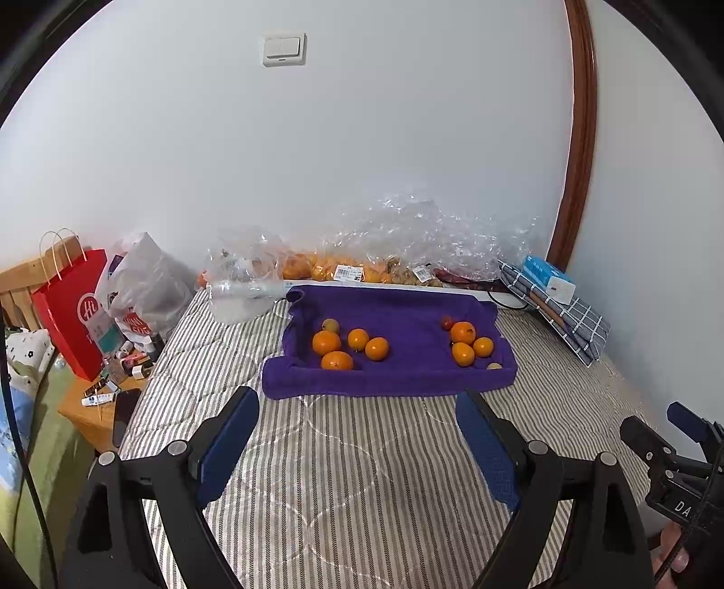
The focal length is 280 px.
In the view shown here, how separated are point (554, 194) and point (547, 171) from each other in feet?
0.255

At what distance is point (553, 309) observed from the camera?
0.467 meters

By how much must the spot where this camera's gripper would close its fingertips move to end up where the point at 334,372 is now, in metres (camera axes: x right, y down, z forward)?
(-0.028, 0.037, 0.205)

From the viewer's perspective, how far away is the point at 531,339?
48.0 centimetres

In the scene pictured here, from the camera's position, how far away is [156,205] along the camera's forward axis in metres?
0.517

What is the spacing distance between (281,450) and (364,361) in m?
0.176

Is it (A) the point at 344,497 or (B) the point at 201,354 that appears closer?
(A) the point at 344,497

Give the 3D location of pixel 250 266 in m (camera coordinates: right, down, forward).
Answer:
(-0.188, -0.083, 0.455)

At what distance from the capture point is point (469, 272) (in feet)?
1.852

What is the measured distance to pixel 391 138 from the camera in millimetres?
520

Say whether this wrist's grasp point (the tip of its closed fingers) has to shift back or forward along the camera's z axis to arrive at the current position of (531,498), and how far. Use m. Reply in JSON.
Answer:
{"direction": "back", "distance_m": 0.080}

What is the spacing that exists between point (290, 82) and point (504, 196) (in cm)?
58.7

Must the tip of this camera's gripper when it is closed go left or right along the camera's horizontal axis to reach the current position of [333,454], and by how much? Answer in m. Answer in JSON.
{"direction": "left", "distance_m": 0.026}

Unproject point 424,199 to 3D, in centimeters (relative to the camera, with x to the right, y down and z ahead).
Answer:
(15.7, -27.1, 60.5)

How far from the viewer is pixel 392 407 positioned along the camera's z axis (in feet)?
1.121

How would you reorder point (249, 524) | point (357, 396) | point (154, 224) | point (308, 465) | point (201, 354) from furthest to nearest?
point (154, 224), point (201, 354), point (357, 396), point (308, 465), point (249, 524)

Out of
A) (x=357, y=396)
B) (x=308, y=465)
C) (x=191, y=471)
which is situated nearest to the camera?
(x=191, y=471)

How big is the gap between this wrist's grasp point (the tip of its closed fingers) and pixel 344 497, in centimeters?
18.5

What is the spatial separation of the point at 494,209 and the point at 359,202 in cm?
35.6

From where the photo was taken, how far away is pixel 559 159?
0.548 metres

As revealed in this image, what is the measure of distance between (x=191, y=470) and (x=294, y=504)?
218 millimetres

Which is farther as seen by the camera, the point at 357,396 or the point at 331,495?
the point at 357,396

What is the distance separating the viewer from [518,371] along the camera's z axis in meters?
0.403

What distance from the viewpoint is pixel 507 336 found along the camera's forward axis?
484mm

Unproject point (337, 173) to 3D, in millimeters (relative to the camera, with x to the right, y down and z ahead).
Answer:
(-45, -307, 553)

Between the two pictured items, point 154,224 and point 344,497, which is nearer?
point 344,497

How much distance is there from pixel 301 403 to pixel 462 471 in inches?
8.41
